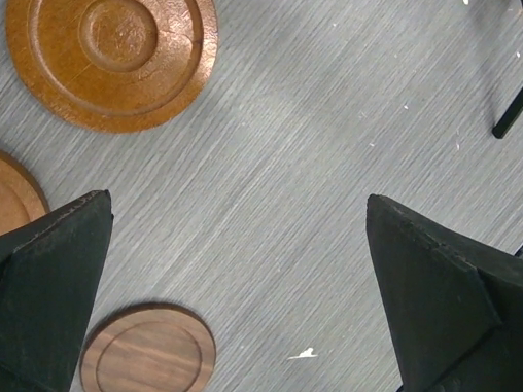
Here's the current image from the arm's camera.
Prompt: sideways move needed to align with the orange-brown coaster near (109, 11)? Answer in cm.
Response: left by 7.0 cm

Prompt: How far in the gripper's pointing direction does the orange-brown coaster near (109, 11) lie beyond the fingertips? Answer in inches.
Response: 5.0 in

